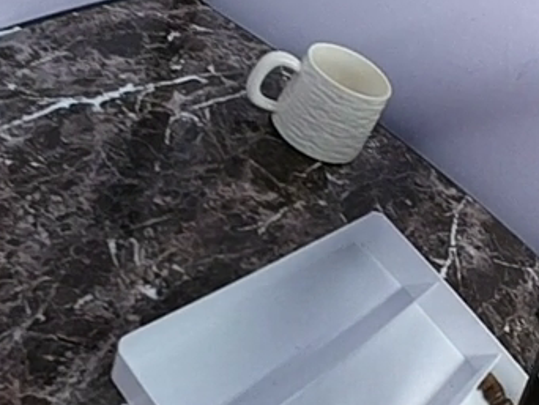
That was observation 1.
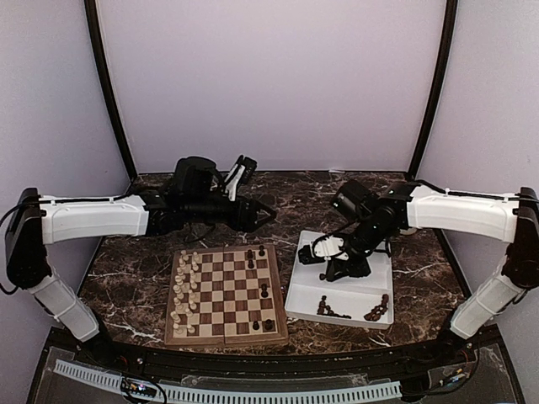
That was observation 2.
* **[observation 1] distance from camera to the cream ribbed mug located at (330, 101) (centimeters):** 48
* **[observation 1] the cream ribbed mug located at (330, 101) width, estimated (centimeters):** 13
